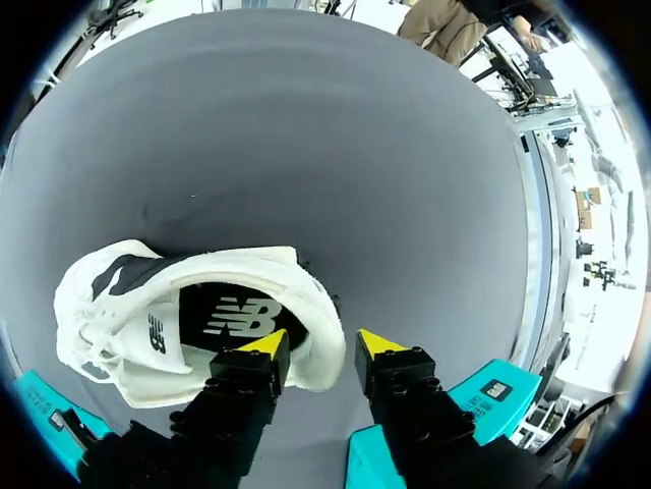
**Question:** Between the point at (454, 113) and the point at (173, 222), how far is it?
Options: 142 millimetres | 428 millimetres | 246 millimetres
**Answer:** 428 millimetres

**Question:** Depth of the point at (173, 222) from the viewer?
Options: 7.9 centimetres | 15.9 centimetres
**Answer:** 15.9 centimetres

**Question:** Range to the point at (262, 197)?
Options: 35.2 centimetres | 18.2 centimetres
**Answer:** 18.2 centimetres

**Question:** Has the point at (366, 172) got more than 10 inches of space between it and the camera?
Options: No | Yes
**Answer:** No

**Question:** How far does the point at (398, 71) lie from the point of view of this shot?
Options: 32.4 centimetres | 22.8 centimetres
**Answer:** 22.8 centimetres

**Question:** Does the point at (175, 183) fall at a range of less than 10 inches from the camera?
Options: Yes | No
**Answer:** Yes

